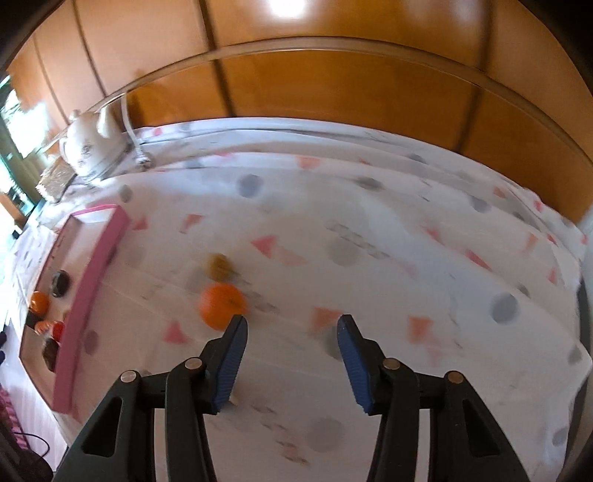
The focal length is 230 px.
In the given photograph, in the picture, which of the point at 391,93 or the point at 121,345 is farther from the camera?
the point at 391,93

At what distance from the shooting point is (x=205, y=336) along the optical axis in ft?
0.598

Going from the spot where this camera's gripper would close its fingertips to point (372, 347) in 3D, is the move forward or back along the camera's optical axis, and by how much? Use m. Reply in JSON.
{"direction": "back", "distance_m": 0.042}

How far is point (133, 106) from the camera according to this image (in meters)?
0.345

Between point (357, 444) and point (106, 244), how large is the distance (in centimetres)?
34.8

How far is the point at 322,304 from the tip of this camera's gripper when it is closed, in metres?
0.066

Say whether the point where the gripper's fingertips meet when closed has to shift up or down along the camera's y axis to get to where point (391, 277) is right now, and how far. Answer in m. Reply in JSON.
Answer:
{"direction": "up", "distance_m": 0.020}

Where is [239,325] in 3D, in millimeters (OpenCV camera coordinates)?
(-25, 33, 106)

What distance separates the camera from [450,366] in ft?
0.472

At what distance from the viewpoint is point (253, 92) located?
29.1cm

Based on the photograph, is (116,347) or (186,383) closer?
(186,383)

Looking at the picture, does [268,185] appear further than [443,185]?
Yes

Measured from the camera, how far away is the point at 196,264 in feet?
0.730

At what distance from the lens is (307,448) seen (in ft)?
0.422

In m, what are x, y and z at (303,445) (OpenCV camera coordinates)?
(0.009, 0.142, 0.130)

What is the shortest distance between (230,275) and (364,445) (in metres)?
0.191

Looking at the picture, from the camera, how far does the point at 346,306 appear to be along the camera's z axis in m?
0.187

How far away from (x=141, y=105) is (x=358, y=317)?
22.85 inches

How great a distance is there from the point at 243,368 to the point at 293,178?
0.202 meters

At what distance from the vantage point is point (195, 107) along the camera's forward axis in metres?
0.336

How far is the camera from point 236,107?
0.324 meters

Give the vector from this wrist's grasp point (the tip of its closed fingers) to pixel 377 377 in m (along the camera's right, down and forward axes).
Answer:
(0.030, 0.007, -0.059)

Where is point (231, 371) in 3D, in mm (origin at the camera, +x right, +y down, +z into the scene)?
(-25, 46, 84)

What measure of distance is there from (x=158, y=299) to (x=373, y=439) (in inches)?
9.30

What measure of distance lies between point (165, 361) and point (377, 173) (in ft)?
0.930

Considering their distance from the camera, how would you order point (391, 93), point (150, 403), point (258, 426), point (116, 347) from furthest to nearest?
point (391, 93)
point (116, 347)
point (258, 426)
point (150, 403)

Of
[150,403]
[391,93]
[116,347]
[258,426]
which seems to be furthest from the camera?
[391,93]
